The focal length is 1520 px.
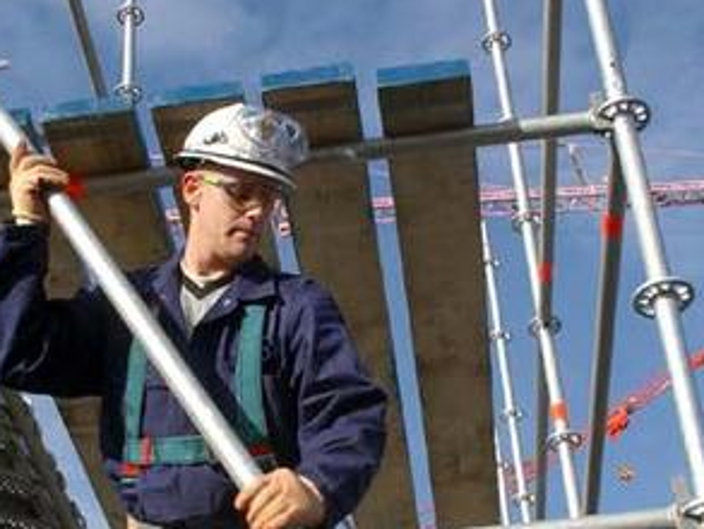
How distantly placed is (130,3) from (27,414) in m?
4.13

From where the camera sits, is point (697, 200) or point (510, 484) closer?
point (510, 484)

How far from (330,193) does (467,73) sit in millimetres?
763

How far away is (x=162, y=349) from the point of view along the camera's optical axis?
3795mm

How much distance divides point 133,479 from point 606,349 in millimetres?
2227

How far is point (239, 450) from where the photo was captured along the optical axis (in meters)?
3.65

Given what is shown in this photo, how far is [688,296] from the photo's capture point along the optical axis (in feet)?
13.4

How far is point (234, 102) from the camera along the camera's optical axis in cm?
517

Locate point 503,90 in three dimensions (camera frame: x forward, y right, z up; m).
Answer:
(8.61, 0.84, 0.98)

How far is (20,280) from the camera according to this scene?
419cm

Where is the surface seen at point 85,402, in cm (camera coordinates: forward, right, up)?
(652, -116, -60)

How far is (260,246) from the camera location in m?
4.77

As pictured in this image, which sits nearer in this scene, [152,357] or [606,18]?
[152,357]

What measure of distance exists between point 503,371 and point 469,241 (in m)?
5.38

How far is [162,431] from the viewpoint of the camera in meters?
4.08

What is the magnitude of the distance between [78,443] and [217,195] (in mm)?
2635

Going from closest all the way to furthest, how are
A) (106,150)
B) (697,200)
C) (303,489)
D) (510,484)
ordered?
(303,489) → (106,150) → (510,484) → (697,200)

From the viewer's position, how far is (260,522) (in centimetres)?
346

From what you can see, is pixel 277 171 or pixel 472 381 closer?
pixel 277 171

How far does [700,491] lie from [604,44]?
155 centimetres

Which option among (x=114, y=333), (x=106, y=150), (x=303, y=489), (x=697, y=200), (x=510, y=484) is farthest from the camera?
(x=697, y=200)

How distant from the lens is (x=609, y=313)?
5513 millimetres

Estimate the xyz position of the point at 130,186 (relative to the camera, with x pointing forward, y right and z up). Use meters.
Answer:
(5.34, -0.79, 0.28)
